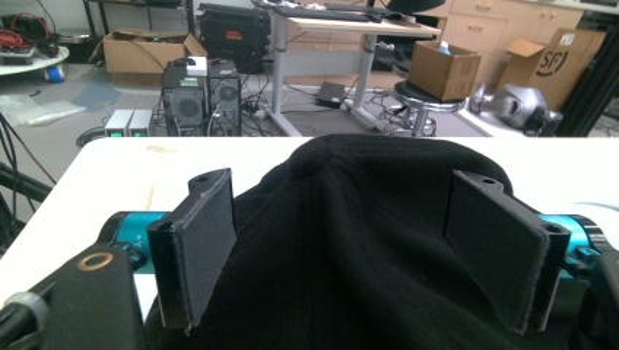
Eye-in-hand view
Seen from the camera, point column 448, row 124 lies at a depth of 2.25m.
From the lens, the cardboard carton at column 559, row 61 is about 2.48m away.
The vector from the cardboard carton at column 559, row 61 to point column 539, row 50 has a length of 0.21m.
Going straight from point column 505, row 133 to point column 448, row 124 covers 0.36m.
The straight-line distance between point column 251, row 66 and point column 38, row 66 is 1.38m.
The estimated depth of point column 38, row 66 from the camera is 1.93m.
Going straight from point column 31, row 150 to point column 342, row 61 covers 1.66m.
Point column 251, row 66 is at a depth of 2.60m.
